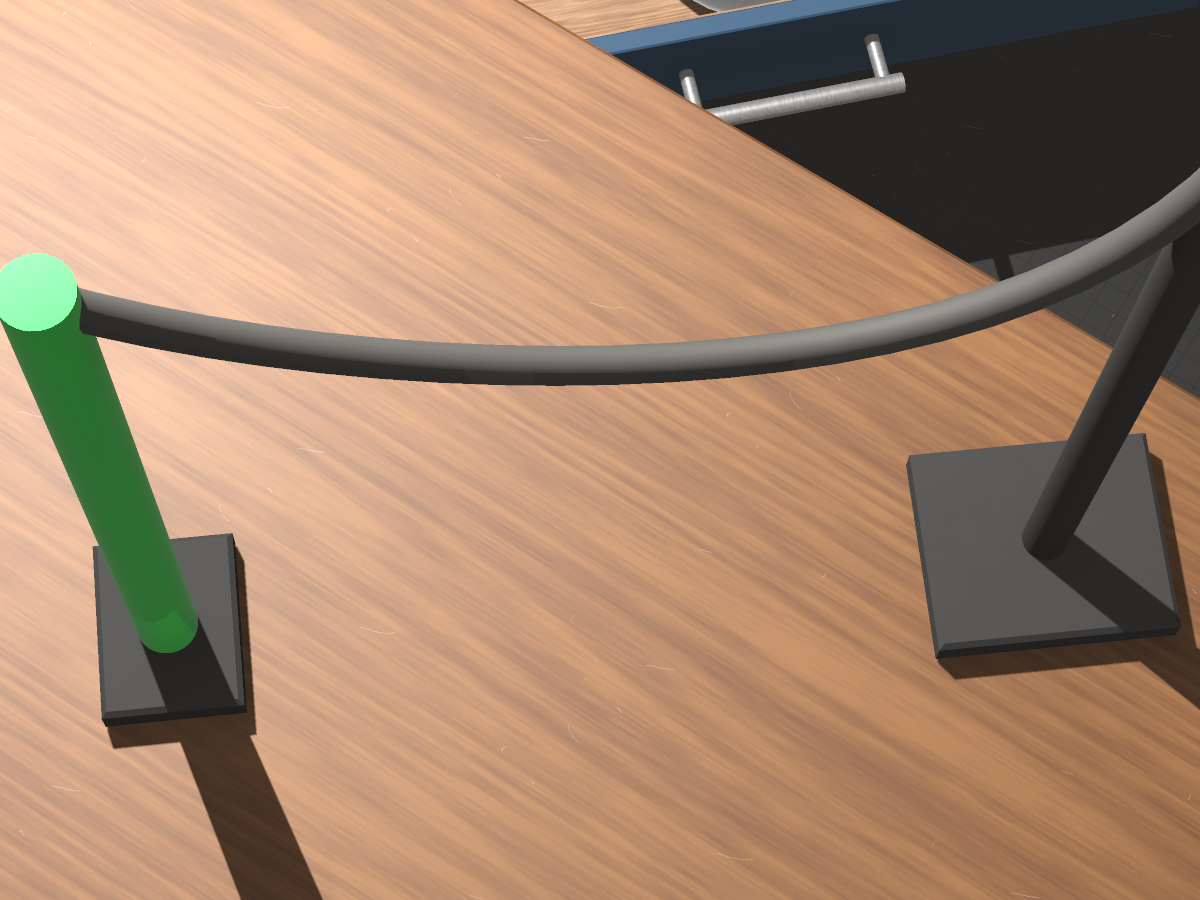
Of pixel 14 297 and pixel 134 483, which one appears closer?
pixel 14 297

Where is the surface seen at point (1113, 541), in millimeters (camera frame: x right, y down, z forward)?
(193, 34, 1109)

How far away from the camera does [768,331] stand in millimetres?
1151

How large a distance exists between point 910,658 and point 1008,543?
5.7 cm

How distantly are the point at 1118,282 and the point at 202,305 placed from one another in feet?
2.766

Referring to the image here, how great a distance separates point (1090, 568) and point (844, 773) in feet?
0.395

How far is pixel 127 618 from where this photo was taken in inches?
42.91

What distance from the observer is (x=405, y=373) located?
868 millimetres

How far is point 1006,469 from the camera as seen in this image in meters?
1.118

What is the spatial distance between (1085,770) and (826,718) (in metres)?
0.097

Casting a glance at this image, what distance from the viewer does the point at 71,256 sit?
3.791ft

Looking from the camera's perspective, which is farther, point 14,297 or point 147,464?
point 147,464

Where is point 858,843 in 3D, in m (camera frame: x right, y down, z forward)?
(0.095, 0.144, 1.083)

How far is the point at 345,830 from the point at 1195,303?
384mm

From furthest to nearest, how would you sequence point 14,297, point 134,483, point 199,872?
point 199,872
point 134,483
point 14,297

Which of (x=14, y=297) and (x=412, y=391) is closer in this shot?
(x=14, y=297)

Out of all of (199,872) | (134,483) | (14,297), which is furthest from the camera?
(199,872)

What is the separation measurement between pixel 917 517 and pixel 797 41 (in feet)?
1.781

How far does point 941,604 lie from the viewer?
1099mm

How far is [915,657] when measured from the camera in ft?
3.633

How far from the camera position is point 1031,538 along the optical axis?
109.5 cm

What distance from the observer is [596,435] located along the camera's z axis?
1135 millimetres

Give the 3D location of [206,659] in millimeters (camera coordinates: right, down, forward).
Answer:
(-144, 77, 1085)
